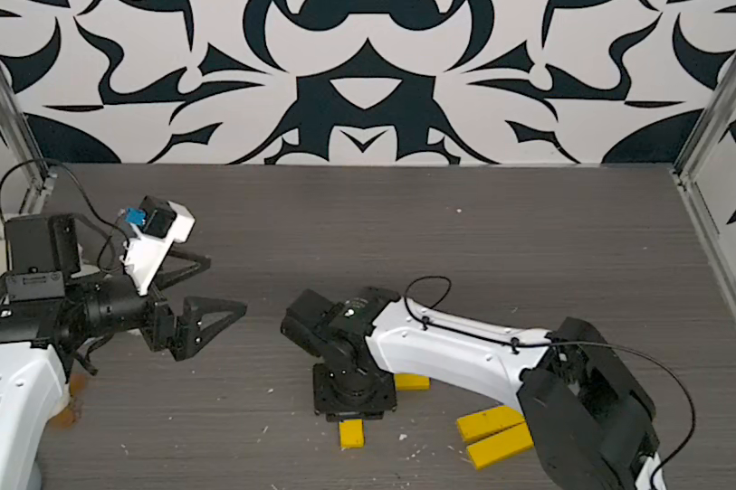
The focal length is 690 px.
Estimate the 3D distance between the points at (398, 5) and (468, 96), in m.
0.214
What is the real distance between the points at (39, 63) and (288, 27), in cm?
40.3
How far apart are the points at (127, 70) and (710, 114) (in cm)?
97.7
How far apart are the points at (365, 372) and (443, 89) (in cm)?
60.0
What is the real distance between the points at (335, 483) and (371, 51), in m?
0.652
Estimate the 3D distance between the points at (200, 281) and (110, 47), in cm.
50.4
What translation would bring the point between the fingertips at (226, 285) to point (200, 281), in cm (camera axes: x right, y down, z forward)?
-3.2, -0.3, 1.6
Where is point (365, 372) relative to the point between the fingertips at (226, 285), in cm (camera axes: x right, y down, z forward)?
15.1, 8.6, -5.3
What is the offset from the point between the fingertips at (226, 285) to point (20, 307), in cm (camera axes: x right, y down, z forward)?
-14.6, 0.7, -17.8
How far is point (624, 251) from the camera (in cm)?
113.3
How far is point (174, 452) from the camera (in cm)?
90.8
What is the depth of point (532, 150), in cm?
124.6
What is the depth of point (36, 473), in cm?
86.2
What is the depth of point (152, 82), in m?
1.127
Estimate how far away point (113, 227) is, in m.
0.644
